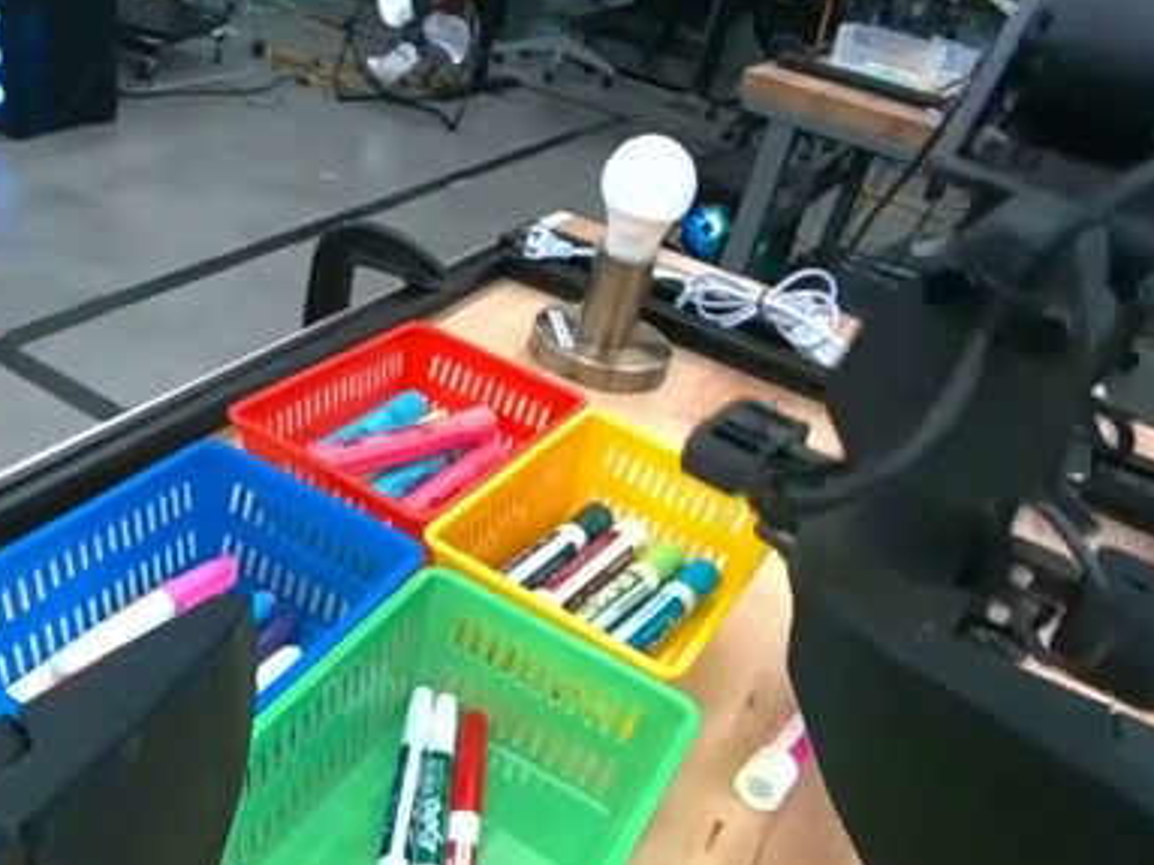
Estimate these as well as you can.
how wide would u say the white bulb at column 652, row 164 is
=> ~57 millimetres
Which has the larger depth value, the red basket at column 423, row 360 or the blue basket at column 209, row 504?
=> the red basket
